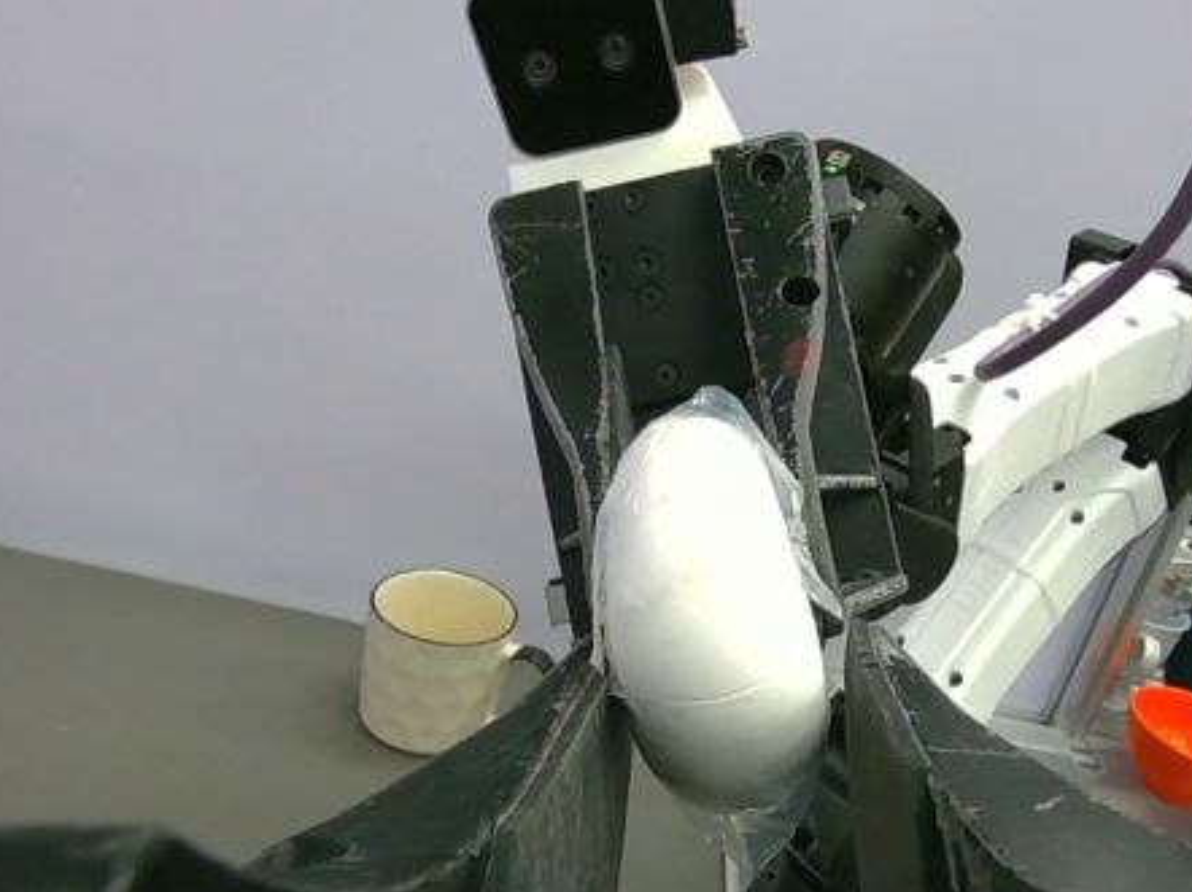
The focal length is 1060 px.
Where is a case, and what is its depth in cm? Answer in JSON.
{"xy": [710, 599], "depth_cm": 11.6}
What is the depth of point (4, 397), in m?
0.76
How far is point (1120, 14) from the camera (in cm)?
68.9
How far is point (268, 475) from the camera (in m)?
0.79
